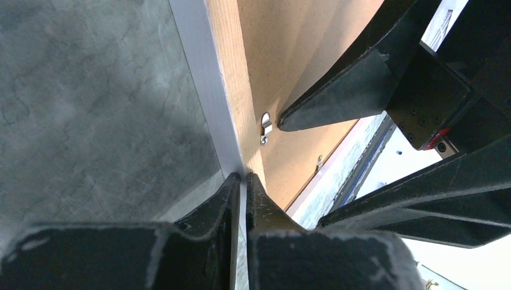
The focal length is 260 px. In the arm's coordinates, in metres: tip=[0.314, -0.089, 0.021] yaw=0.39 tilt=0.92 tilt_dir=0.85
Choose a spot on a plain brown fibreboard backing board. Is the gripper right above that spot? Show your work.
Plain brown fibreboard backing board: pixel (300, 32)
Where the gripper would land: (244, 177)
Error right in the image ~ 0.058 m
Error up in the image ~ 0.071 m
Image right, in the arm's axes = (cos(yaw), sin(yaw)) = (cos(0.39), sin(0.39)) = (0.925, 0.380)
Image up, in the arm's axes = (-sin(yaw), cos(yaw)) = (-0.380, 0.925)
Move = error right * image right + error up * image up = 0.058 * (0.925, 0.380) + 0.071 * (-0.380, 0.925) = (0.027, 0.088) m
New position = tip + move = (0.314, -0.089) + (0.027, 0.088) = (0.341, -0.001) m
Length of the move = sqrt(0.027**2 + 0.088**2) = 0.092 m
Lined up (within 0.02 m)? 0.092 >= 0.02, so no
